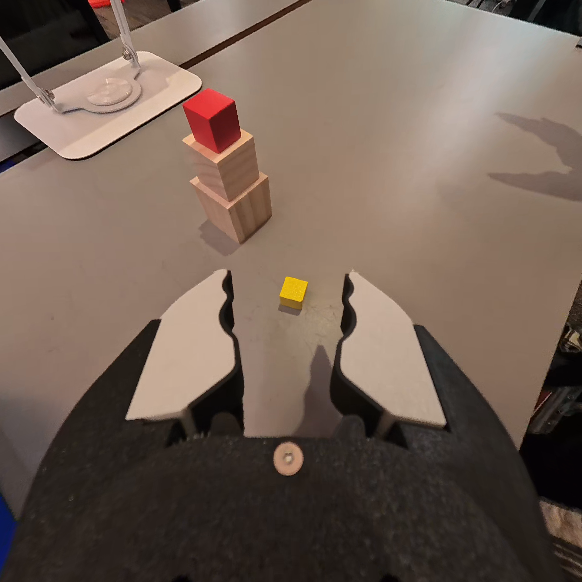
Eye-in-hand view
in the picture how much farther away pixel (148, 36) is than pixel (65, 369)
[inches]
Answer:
9.1 in.
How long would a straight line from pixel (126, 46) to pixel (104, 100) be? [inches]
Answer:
3.8 in.
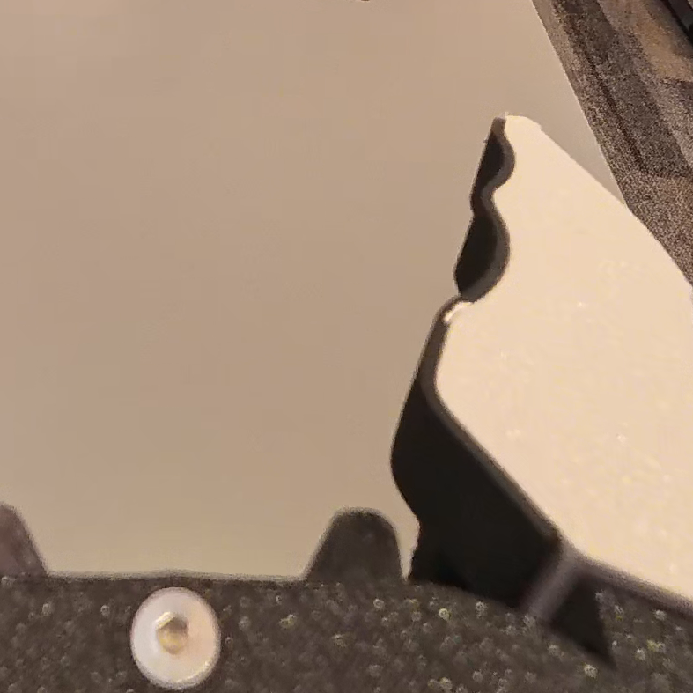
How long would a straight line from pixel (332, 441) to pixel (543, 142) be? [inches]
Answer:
9.0 in.
